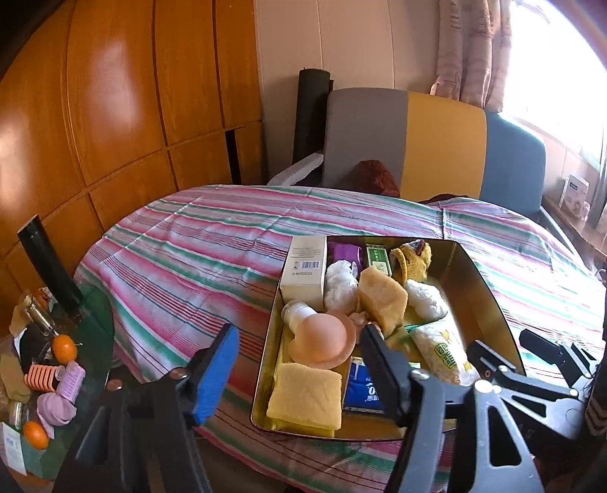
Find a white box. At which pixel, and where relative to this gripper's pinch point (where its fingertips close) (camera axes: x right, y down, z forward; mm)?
[305,270], offset (9, -27, 161)

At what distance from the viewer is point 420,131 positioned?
2.619ft

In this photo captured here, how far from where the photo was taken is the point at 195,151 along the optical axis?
92.4cm

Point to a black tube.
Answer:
(46,265)

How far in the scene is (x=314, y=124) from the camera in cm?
105.4

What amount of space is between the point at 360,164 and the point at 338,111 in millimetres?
288

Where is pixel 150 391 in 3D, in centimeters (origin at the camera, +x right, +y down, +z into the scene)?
(-5.4, 4.6, 6.3)

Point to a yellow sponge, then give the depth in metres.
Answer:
(305, 394), 0.185 metres

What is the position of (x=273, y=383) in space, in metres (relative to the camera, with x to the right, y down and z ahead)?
(-0.026, 0.123, 0.219)

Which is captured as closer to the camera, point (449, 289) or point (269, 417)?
point (269, 417)

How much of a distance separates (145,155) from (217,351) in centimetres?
94.6

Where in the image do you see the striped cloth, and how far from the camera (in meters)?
[197, 242], 0.473 meters

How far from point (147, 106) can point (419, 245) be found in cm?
100.4

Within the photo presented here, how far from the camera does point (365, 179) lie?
0.933m

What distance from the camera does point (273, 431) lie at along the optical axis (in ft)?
0.472

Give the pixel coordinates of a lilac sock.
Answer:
(57, 408)

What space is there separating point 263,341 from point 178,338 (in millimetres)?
122

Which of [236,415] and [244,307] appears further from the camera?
[244,307]

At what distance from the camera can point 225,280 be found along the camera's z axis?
371mm

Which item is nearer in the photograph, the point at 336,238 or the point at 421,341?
the point at 421,341

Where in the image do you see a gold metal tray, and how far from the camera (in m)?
(474, 291), 0.272 m

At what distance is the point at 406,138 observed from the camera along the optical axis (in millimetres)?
843

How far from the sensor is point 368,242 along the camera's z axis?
1.170 feet
